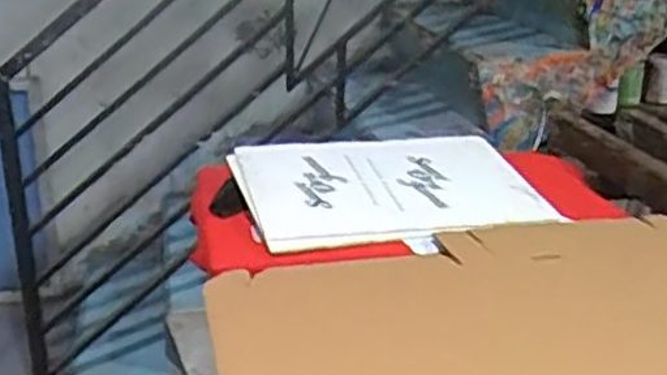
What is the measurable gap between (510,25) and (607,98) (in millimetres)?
384

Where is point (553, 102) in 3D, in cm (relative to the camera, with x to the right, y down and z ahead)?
(52.8, -20.5, 199.5)

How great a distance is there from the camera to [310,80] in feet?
8.704

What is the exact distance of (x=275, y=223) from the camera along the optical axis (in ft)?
3.565

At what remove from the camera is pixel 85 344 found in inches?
94.89

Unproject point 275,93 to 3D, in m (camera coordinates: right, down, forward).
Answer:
(-0.179, -0.293, 2.593)

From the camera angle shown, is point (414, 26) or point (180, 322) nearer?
point (180, 322)

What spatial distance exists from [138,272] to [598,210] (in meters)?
1.686

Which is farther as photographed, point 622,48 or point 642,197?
point 622,48

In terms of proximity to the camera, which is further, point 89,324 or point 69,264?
point 69,264

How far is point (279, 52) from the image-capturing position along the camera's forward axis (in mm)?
2540

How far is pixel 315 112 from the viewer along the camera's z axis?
2.460m

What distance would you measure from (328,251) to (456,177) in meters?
0.274

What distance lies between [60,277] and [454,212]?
6.536 ft

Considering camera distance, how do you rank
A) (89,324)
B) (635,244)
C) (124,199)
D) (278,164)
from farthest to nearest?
(124,199)
(89,324)
(278,164)
(635,244)

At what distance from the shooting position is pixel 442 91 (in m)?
2.256

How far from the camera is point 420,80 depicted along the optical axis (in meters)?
2.331

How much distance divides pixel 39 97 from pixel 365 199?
1709 mm

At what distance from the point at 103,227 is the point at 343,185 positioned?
1.806 metres

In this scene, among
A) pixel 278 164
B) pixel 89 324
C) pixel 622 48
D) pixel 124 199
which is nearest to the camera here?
pixel 278 164

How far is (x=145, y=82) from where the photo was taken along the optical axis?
2.763 m

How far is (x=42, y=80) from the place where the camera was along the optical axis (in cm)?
260.0

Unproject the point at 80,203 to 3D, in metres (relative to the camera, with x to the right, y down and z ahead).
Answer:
(-0.834, 0.054, 2.766)
